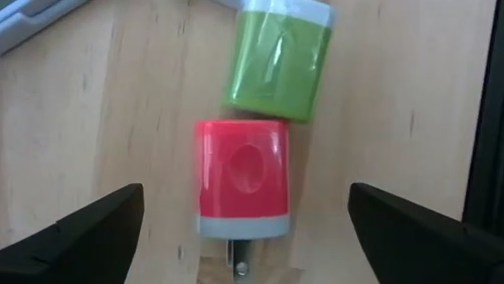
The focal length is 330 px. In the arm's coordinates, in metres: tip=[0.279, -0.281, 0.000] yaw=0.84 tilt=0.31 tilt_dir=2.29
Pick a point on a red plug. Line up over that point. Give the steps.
Red plug: at (240, 190)
Where the gripper would land: (249, 194)
Error right in the picture ≈ -0.005 m
Error up in the picture ≈ 0.005 m
Picture right, in the arm's axes = (cos(yaw), sin(yaw)) = (cos(0.84), sin(0.84)) = (0.667, 0.745)
Picture up, in the arm's axes = (-sin(yaw), cos(yaw)) = (-0.745, 0.667)
Move = error right * picture right + error up * picture up = -0.005 * (0.667, 0.745) + 0.005 * (-0.745, 0.667) = (-0.007, 0.000) m
Goal = tip + move = (0.279, -0.281) + (-0.007, 0.000) = (0.272, -0.281) m
Distance to move = sqrt((-0.007)^2 + 0.000^2) = 0.007 m
Lined up before the move (within 0.02 m)? 0.007 < 0.02, so yes
